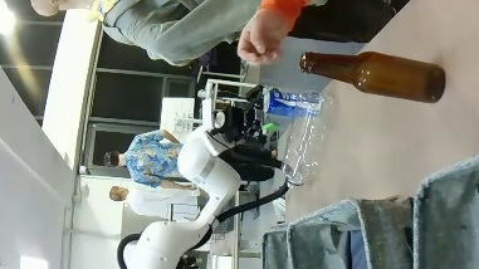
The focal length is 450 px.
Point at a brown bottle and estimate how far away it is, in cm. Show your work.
Location: (375, 72)
Endpoints: (369, 91), (376, 53)
Apparent size = √((376 - 369)² + (91 - 53)²) = 39 px
Physical size ≈ 5.0 cm
Depth = focal length × physical size / apparent size = 450 × 5.0 / 39 = 57.7 cm
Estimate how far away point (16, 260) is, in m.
3.543
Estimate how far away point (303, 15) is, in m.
1.336
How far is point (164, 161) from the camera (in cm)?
401.0
